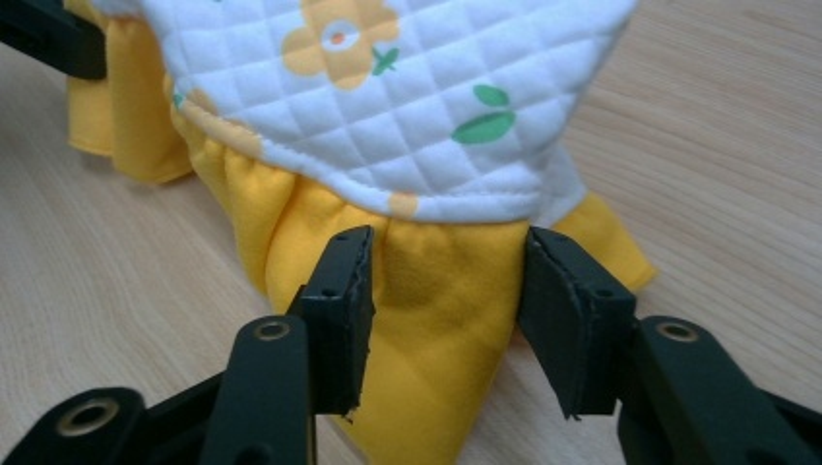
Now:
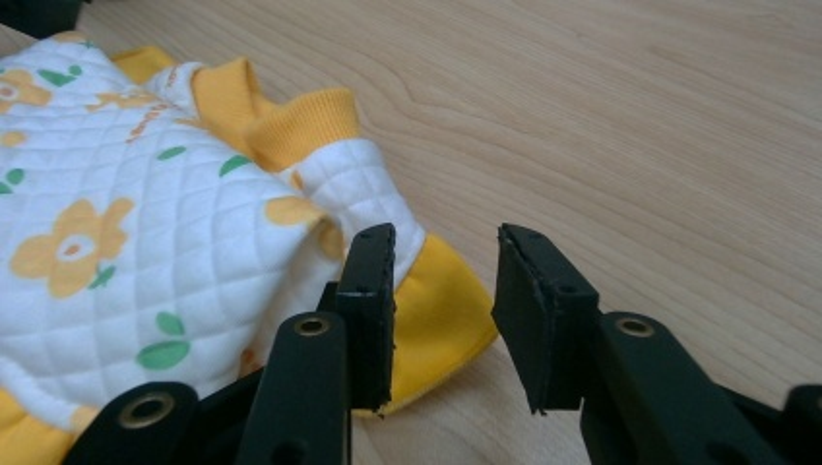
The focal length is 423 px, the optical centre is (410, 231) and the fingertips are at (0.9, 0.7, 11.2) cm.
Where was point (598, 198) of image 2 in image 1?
[713, 158]
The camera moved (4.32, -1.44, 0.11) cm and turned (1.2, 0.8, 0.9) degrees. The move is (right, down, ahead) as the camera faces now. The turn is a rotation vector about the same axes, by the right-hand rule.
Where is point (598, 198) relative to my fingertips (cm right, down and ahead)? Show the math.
Match in image 1: (713, 158)
Lens distortion: small
Corrected for the turn = (713, 158) rotated by (-1.2, -0.8, -0.9) degrees = (702, 163)
Shift in x = 702 - 598 = 104 px
Pixels from centre = 702 - 410 = 292 px
Depth = (focal length × move right - pixels from centre × move ahead) / shift = (423 × 4.32 - 292 × 0.11) / 104 = (1827.36 - 32.12) / 104 = 1795.24 / 104 = 17.3 cm
Right of the camera = (x - centre x) × depth / focal length = (598 - 410) × 17.3 / 423 = 7.7 cm
Down from the camera = (y - centre y) × depth / focal length = (198 - 231) × 17.3 / 423 = -1.3 cm
Offset = (right, down, depth) - fingertips = (7.7, -1.3, 17.3) - (0.9, 0.7, 11.2) = (6.8, -2.0, 6.1) cm
If I closed now, would that point be between the fingertips? no
